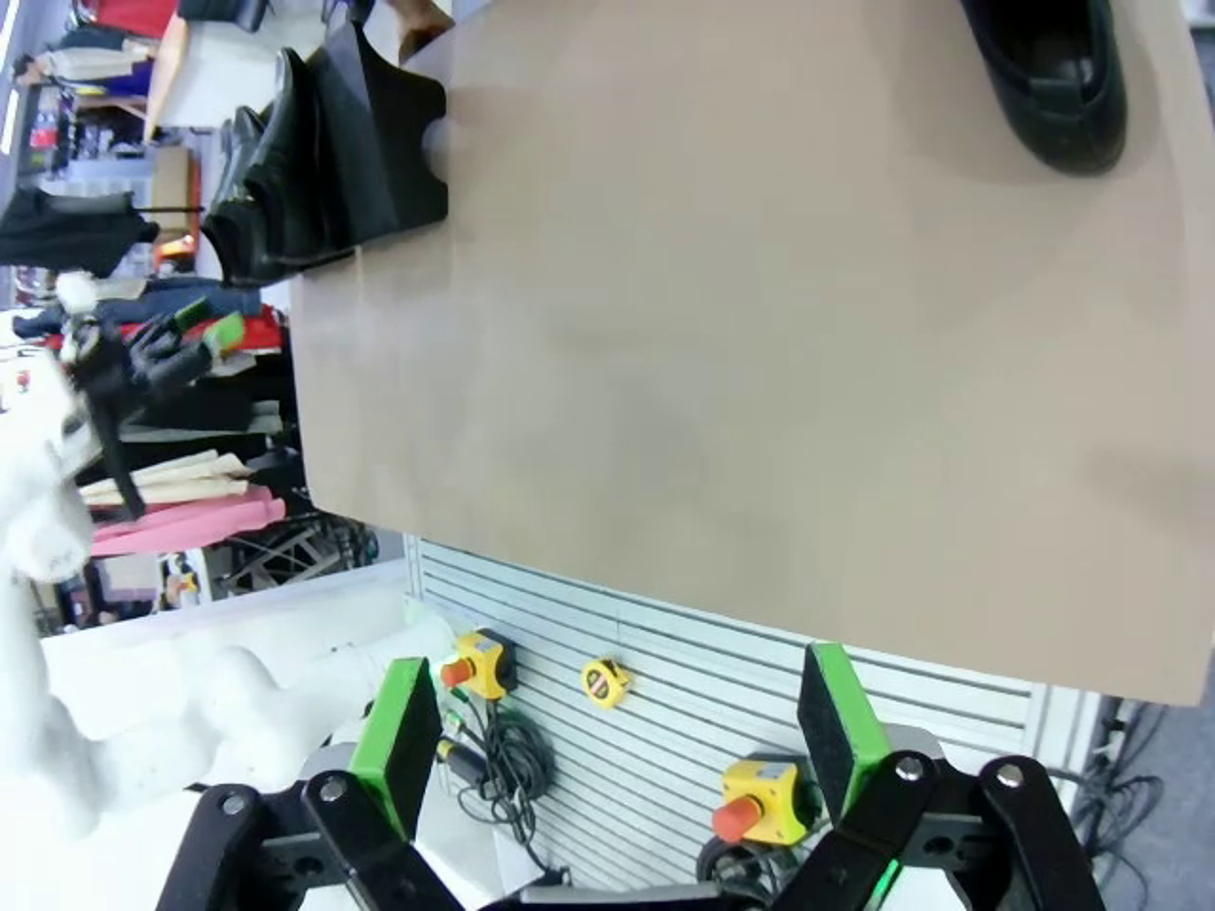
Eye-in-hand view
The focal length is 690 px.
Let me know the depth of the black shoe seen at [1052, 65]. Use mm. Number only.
208
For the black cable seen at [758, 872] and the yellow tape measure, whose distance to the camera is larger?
yellow tape measure
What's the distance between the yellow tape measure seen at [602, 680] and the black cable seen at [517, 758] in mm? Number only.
277
